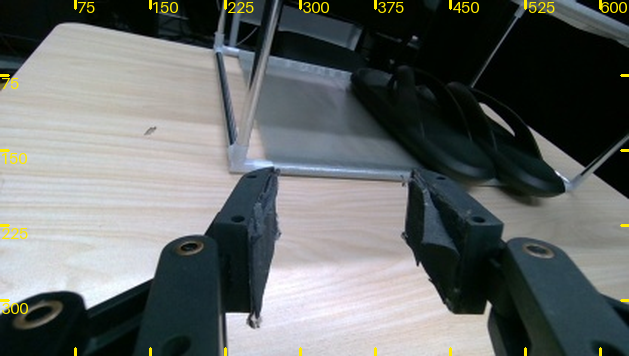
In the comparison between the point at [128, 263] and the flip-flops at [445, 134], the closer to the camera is the point at [128, 263].
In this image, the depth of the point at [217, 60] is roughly 42.2 cm.
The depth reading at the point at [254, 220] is 7.8 cm.
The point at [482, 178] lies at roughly 34.9 cm from the camera.
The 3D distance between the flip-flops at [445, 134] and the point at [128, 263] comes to 34.6 cm.
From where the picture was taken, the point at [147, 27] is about 146.2 cm away.
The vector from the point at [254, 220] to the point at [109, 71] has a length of 34.0 cm.
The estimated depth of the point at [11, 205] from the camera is 18.9 cm.
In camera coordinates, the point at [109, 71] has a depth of 32.9 cm.
